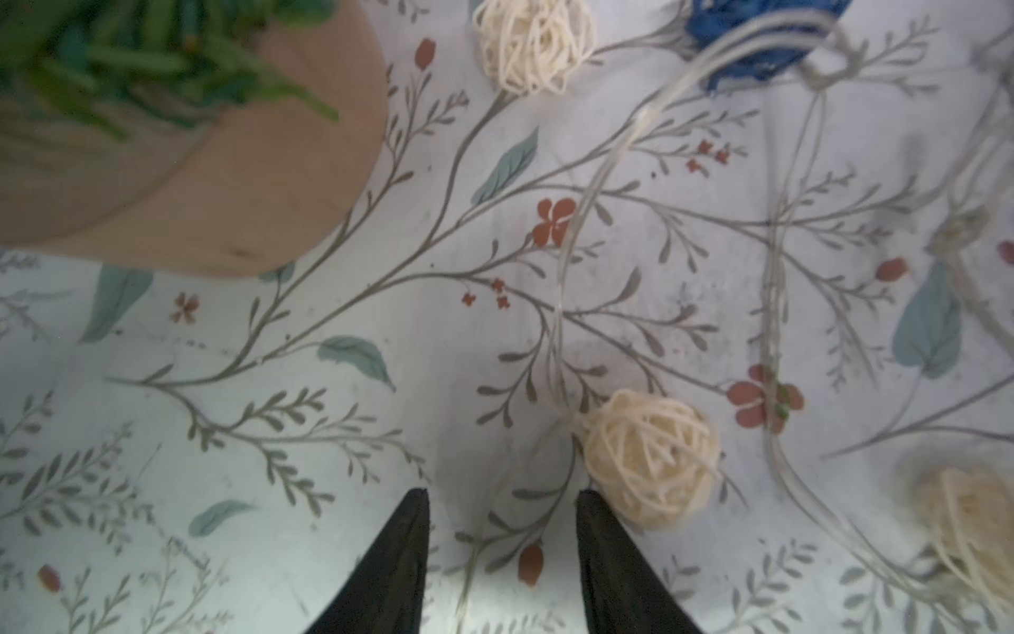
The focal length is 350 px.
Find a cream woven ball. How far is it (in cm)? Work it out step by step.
Location: (650, 455)
Edges: (601, 492), (703, 415)
Size in pixels = √((703 - 601)² + (492 - 415)²) = 128 px
Physical size ≈ 3.0 cm
Depth = focal length · physical size / size in pixels = 350 · 3.0 / 128 = 8.2 cm
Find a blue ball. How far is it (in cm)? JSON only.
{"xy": [769, 58], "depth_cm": 10.0}
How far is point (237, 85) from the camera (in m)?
0.064
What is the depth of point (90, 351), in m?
0.121
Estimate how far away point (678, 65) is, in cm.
11.0
